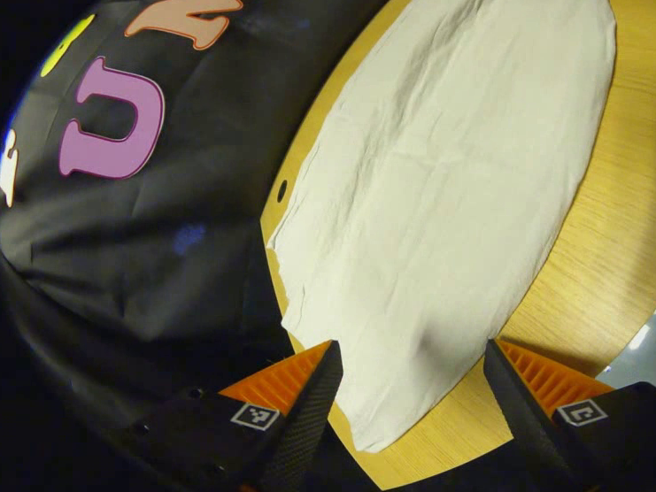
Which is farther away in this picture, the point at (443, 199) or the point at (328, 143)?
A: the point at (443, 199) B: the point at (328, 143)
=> B
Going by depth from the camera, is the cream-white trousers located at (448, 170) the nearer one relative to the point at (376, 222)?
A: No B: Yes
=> B
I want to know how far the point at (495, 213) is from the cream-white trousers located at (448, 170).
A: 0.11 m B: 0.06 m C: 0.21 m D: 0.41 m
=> B
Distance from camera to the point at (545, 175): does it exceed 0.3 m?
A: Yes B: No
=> B
